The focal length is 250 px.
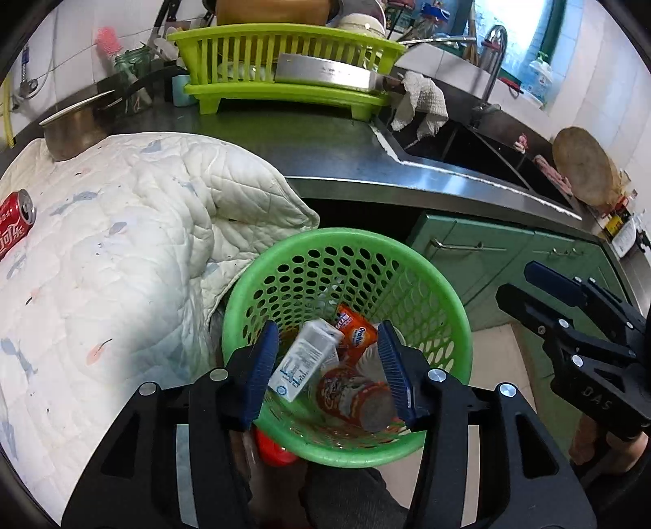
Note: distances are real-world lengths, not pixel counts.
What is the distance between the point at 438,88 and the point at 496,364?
1.101 m

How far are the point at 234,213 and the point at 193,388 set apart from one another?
263 mm

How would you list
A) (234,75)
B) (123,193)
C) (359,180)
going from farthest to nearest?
(234,75) > (359,180) > (123,193)

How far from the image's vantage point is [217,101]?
1.188 ft

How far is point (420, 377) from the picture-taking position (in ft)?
0.254

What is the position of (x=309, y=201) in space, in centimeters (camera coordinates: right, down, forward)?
(-2.4, -8.1, 32.1)

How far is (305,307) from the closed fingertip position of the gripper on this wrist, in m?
0.276

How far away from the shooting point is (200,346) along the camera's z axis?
25.5 cm

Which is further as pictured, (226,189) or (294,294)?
(294,294)

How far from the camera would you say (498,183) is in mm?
397

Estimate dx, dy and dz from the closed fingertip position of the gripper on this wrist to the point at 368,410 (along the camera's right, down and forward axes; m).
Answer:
(0.046, 0.130, 0.113)

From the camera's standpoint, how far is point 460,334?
0.847 feet

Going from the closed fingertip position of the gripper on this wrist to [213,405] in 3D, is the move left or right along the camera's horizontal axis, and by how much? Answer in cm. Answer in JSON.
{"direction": "left", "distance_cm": 3.3}

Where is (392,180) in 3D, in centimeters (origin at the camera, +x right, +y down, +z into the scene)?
(8.4, -10.9, 31.0)

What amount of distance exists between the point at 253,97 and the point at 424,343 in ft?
1.646

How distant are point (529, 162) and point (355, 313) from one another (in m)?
0.949

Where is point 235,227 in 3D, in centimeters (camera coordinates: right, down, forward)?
(-12.9, -4.9, 33.1)

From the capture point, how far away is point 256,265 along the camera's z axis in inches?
10.28

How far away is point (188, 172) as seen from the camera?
0.776ft

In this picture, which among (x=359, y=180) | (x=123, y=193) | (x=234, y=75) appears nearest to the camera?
(x=123, y=193)

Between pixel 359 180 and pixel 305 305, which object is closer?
pixel 359 180

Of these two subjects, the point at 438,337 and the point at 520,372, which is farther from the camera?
the point at 520,372

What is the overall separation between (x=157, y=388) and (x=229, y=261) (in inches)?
12.88

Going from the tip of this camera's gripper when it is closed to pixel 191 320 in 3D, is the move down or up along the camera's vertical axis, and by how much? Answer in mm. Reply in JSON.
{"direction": "down", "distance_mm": 26}

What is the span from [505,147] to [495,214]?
61.5 centimetres

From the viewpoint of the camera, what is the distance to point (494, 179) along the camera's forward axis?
406 mm

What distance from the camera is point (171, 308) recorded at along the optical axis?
18.2 cm
